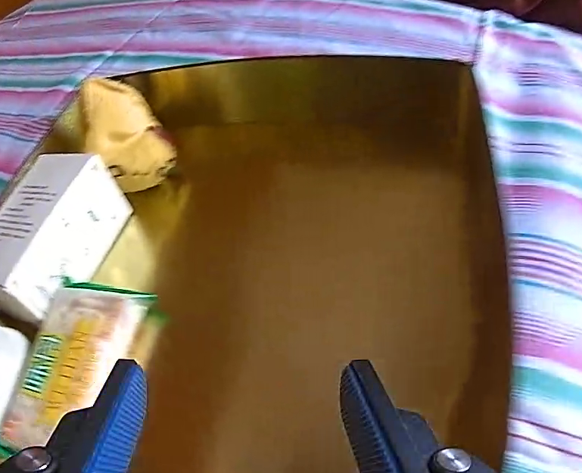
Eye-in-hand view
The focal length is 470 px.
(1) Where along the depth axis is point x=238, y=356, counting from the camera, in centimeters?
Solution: 22 cm
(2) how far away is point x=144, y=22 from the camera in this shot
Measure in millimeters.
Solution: 475 mm
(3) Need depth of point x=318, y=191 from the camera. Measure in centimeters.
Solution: 28 cm
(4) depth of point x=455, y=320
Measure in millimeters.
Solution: 214 mm
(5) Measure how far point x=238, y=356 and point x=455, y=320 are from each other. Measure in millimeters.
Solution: 108 mm
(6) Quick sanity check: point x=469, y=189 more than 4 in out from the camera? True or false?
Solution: true
